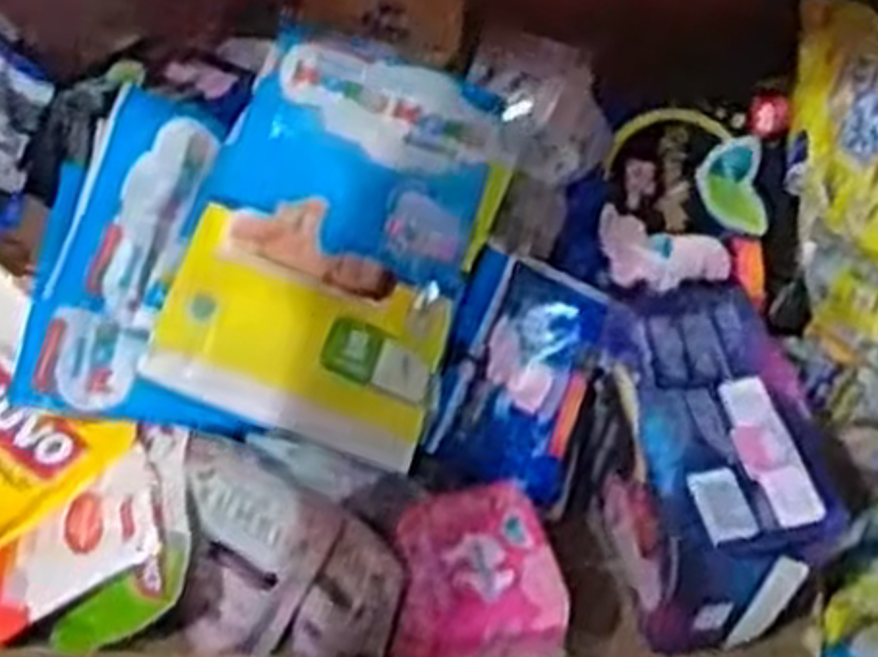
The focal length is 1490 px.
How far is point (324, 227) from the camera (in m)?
0.750
